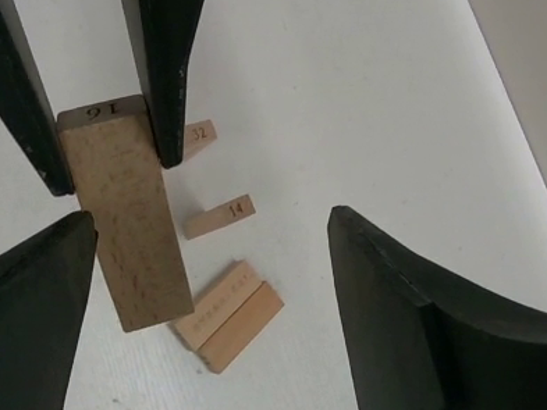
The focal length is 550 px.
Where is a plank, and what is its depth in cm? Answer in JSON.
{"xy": [217, 305], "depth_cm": 40.7}
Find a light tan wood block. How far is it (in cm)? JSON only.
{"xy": [106, 138], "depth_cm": 15.0}
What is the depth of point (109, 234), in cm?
16.3
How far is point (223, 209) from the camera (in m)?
0.366
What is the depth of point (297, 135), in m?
0.496
